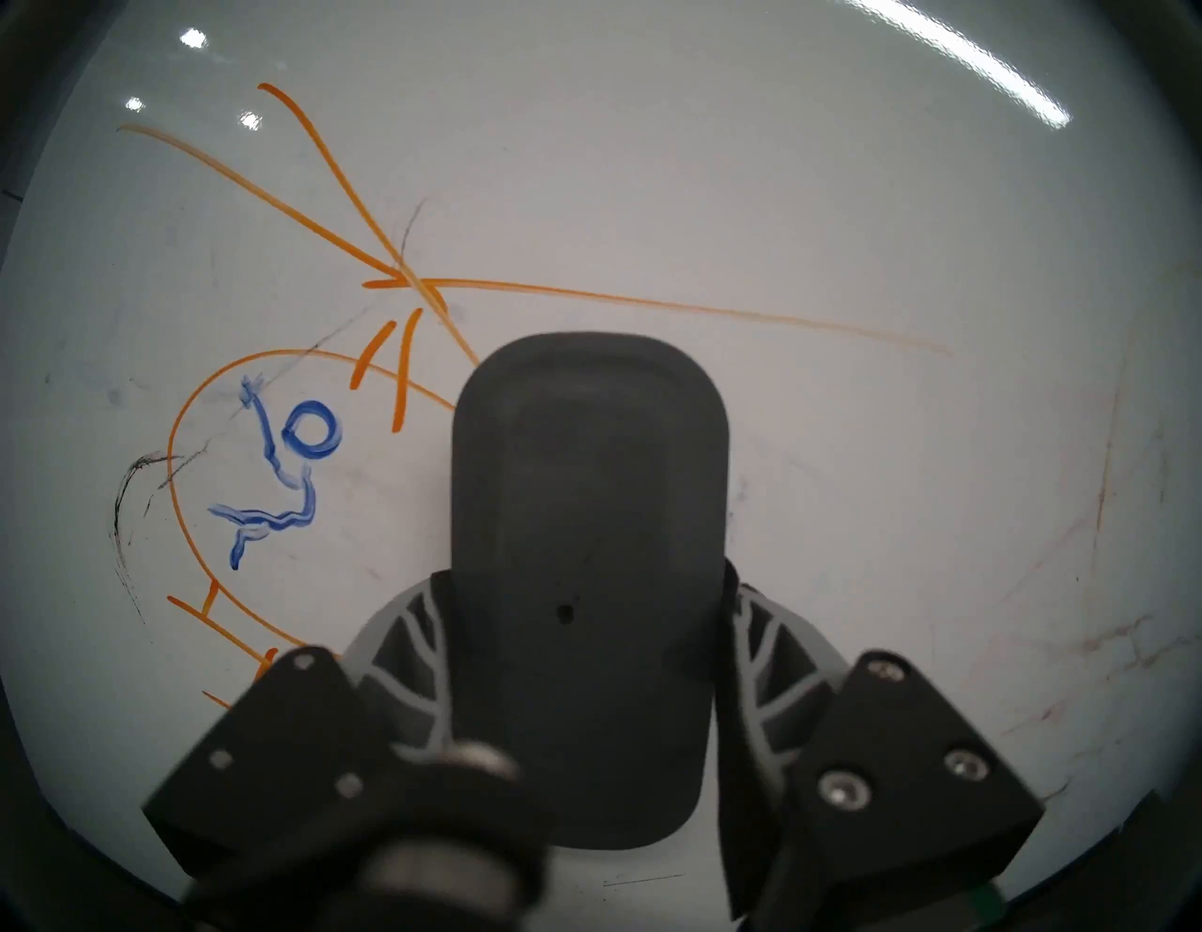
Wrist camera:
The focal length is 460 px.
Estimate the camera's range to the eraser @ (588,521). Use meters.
Around 0.093 m
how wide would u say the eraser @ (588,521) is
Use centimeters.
Around 6.1 cm
